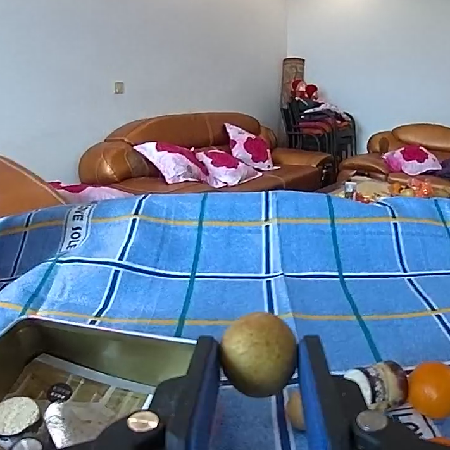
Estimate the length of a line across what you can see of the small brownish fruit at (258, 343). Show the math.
Real size ≈ 2.6 cm
Opposite edges: (258, 312), (258, 396)
Apparent size = 396 − 312 = 84 px
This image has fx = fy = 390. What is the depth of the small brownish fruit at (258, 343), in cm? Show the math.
Depth = focal length × real size ÷ apparent size = 390 × 2.6 ÷ 84 = 12.1 cm
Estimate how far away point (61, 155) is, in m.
2.271
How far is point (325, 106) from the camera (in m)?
3.877
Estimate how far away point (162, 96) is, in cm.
290.6
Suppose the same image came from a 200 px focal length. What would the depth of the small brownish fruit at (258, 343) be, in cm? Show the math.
Depth = focal length × real size ÷ apparent size = 200 × 2.6 ÷ 84 = 6.2 cm
